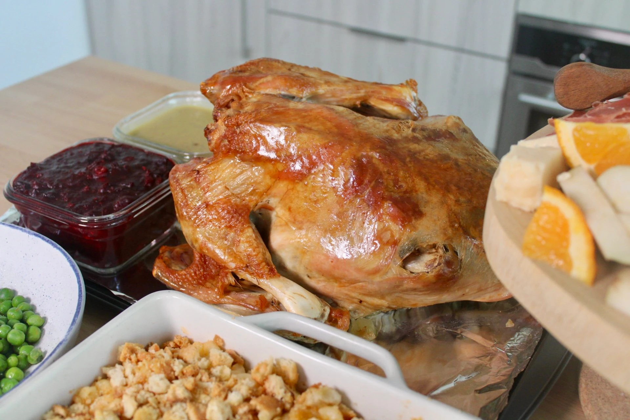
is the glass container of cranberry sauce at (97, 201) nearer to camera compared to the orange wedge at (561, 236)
no
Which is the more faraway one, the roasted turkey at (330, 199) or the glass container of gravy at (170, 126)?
glass container of gravy
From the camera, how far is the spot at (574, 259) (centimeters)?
52.6
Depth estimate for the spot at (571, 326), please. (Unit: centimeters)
52.3
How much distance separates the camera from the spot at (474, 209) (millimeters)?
724
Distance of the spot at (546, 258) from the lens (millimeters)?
532
